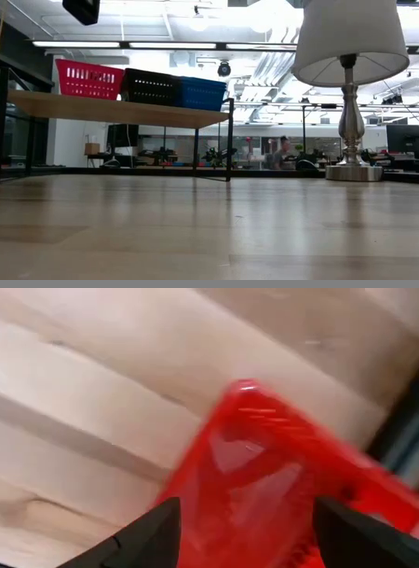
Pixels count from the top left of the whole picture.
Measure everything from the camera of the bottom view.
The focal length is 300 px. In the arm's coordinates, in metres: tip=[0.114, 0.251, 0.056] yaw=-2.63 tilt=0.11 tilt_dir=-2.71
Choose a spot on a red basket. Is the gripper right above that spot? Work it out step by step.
Red basket: at (262, 512)
Spot straight below the gripper: (228, 449)
Error right in the picture ≈ 0.021 m
Error up in the picture ≈ -0.040 m
Picture right, in the arm's axes = (cos(yaw), sin(yaw)) = (cos(-2.63), sin(-2.63)) = (-0.872, -0.490)
Picture up, in the arm's axes = (-sin(yaw), cos(yaw)) = (0.490, -0.872)
Move = error right × picture right + error up × picture up = 0.021 × (-0.872, -0.490) + (-0.040) × (0.490, -0.872) = (-0.038, 0.025) m
Goal = tip + move = (0.114, 0.251) + (-0.038, 0.025) = (0.076, 0.276) m
Distance to move = √((-0.038)² + 0.025²) = 0.045 m
Lined up (within 0.02 m)? 0.045 ≥ 0.02, so no
